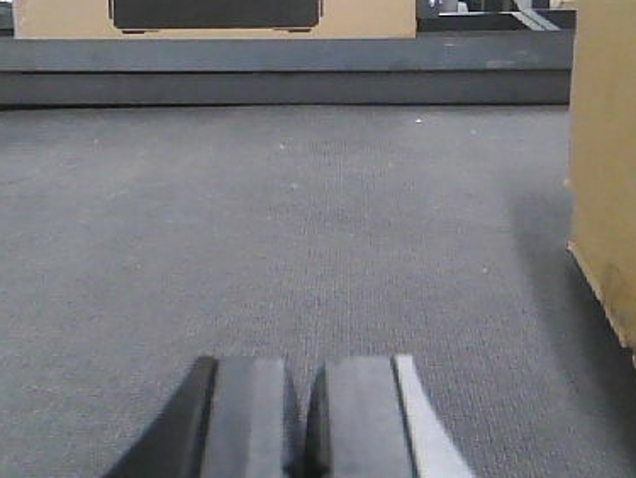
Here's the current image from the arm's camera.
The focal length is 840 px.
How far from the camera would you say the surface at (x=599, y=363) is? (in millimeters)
Looks like 445 mm.
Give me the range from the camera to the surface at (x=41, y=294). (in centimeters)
Depth: 52.5 cm.
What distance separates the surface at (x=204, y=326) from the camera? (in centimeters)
Around 48.6 cm.
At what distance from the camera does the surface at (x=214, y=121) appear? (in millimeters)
About 904 mm from the camera.
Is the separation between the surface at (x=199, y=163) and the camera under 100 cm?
Yes.
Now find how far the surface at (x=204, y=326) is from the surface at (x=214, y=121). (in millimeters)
457 mm or so.
